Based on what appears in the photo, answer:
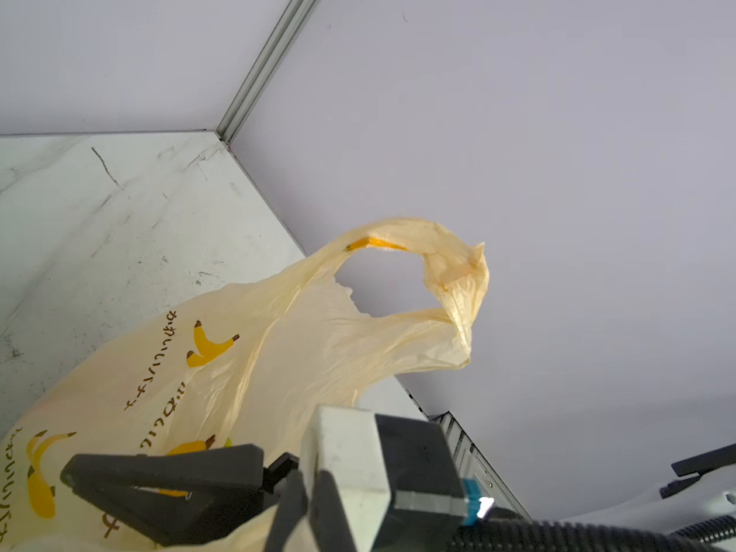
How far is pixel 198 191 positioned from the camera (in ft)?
2.132

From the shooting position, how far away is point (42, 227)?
422 millimetres

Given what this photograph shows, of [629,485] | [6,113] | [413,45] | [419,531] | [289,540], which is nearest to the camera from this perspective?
[289,540]

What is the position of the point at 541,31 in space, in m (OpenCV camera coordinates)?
(0.240, -0.324, 0.595)

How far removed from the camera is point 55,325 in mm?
381

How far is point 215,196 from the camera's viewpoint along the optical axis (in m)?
0.676

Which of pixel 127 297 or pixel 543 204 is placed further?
pixel 543 204

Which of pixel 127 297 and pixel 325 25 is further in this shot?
pixel 325 25

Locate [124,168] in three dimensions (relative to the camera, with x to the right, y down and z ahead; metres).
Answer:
(-0.376, -0.155, 0.556)

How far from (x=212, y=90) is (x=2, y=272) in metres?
0.479

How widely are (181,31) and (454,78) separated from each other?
42.8cm

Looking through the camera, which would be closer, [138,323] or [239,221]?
[138,323]

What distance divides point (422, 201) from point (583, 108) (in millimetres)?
259

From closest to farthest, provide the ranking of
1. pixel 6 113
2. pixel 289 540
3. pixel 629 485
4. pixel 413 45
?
pixel 289 540
pixel 6 113
pixel 413 45
pixel 629 485

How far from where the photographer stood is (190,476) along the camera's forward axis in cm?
14.9

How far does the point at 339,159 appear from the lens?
0.756 m

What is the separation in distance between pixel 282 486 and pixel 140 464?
5.8 cm

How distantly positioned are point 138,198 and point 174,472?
0.512m

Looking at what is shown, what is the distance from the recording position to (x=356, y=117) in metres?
0.722

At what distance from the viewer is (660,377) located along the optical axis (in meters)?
0.674

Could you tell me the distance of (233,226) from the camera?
0.667 meters

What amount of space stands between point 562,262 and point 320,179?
0.444m

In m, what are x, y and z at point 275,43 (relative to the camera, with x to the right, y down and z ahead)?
(-0.178, -0.409, 0.718)
